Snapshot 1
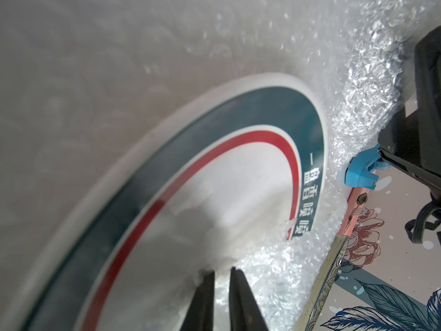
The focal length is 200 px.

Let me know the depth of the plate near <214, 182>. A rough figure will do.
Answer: About 77 mm from the camera.
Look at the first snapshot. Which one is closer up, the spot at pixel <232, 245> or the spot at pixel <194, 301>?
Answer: It's the spot at pixel <194, 301>.
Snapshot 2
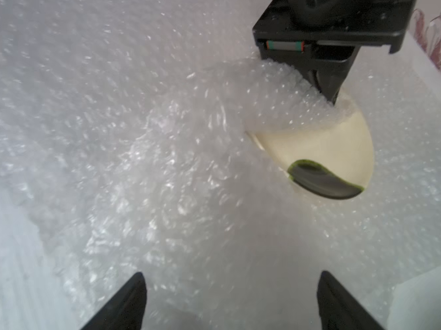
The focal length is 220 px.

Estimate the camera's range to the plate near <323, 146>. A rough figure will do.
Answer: Roughly 208 mm.
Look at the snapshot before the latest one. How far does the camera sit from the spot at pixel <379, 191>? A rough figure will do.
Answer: It's about 701 mm away.
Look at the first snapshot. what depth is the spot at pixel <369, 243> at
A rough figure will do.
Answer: Around 673 mm.
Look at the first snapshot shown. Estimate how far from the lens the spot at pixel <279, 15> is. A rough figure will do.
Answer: I'd estimate 72 mm.
